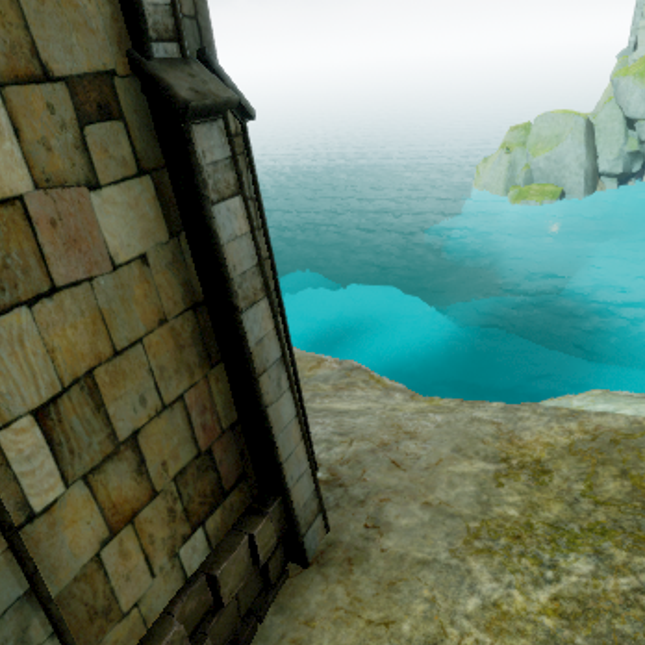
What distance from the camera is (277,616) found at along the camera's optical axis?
7.17 metres

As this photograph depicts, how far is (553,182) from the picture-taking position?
4210 centimetres

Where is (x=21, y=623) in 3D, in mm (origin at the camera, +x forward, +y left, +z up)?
(4261, 2112, -2136)

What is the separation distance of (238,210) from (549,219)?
3895cm

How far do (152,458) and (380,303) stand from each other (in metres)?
23.6

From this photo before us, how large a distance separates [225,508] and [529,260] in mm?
35240

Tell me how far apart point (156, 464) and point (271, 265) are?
126 inches

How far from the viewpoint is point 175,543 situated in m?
6.19

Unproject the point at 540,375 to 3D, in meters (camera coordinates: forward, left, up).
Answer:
(22.99, -8.71, -2.13)

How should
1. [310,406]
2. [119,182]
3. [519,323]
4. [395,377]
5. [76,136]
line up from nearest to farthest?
[76,136] → [119,182] → [310,406] → [395,377] → [519,323]

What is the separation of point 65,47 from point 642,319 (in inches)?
1102

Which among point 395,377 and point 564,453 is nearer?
point 564,453

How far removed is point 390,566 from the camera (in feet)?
25.1

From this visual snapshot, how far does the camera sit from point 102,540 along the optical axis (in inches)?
212

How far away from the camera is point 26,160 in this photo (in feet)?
15.7

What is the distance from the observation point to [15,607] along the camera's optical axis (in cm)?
423

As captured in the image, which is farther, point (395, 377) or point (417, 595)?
point (395, 377)

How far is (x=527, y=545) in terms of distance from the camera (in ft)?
25.3

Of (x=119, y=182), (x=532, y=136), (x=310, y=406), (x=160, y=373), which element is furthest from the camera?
(x=532, y=136)

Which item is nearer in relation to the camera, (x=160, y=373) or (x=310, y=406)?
(x=160, y=373)

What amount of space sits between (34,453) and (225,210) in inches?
117

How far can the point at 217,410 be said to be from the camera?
682 centimetres

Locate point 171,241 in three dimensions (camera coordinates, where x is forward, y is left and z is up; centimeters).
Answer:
(617, 151, 80)
